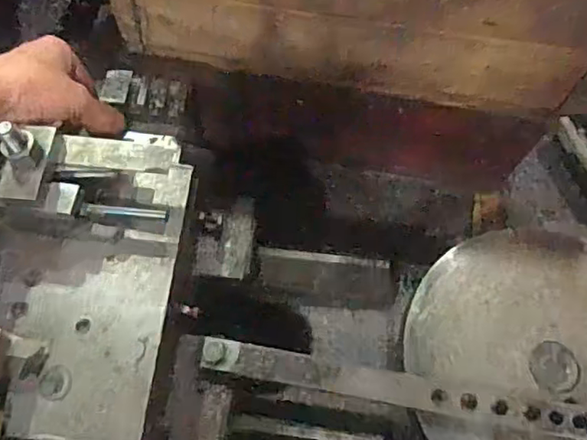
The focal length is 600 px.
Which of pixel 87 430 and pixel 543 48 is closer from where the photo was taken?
pixel 87 430

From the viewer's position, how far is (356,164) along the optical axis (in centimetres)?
61.6

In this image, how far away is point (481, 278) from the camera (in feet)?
1.441

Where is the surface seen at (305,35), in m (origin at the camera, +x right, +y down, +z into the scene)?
(0.008, -0.132, 0.418)

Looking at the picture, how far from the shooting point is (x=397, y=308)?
18.31 inches

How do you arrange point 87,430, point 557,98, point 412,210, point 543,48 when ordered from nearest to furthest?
point 87,430 → point 543,48 → point 557,98 → point 412,210

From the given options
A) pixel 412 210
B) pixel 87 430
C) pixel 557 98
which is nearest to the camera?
pixel 87 430

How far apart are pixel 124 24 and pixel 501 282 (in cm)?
33.6

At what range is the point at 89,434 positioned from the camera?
1.142 ft

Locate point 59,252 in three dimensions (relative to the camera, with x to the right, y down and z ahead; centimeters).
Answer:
(-15.4, 2.0, 39.1)

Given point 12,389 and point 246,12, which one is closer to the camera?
point 12,389

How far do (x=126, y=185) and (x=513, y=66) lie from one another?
276mm

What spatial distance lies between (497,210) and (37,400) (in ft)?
1.509

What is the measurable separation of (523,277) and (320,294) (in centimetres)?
14.5

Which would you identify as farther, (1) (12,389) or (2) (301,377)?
(2) (301,377)

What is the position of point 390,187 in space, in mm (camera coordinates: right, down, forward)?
(97, -35, 618)

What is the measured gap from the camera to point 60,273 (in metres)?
0.381

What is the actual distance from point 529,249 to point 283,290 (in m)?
0.180

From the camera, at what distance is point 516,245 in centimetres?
44.7

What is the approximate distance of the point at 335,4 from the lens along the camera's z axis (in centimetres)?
39.2

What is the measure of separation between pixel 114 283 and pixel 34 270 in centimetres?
5.4

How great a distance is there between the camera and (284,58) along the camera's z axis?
438 millimetres

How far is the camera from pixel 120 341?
0.367m
